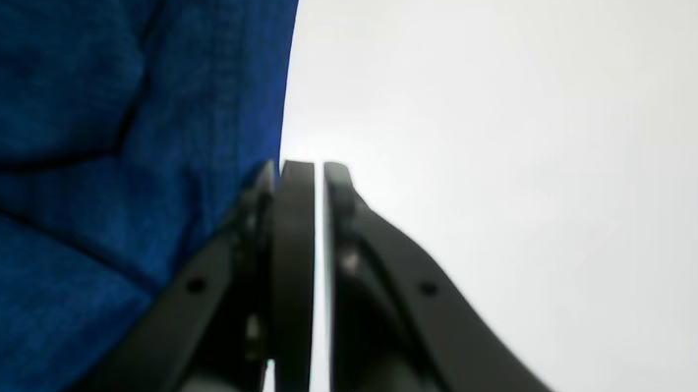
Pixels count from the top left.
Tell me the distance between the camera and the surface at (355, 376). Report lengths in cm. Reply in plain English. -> The camera is 9.7 cm from the surface at (355, 376).
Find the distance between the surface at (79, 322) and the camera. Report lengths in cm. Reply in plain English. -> Looks like 14.4 cm.
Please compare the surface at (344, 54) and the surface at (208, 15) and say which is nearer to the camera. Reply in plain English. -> The surface at (208, 15) is nearer.
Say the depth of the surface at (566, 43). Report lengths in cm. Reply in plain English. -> 18.7 cm.
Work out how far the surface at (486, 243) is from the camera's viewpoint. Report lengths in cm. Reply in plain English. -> It's roughly 19.9 cm from the lens.
